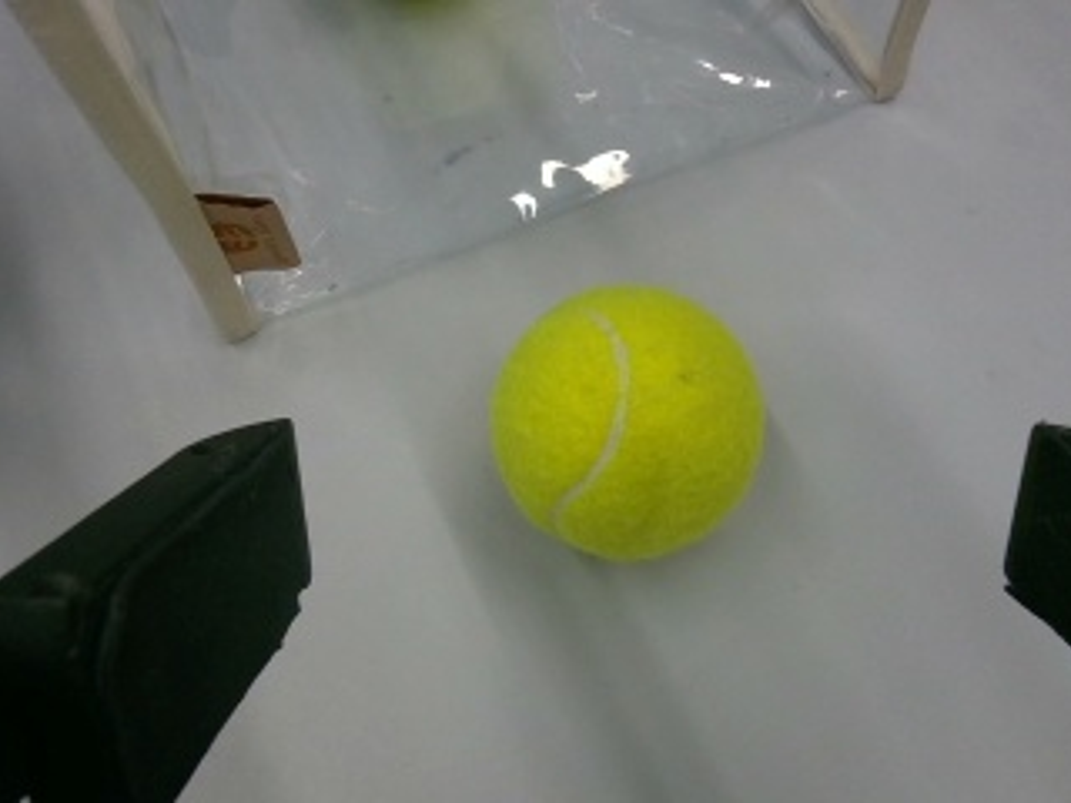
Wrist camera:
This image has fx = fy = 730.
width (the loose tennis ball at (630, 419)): 6.2 cm
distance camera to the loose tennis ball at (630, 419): 14.7 cm
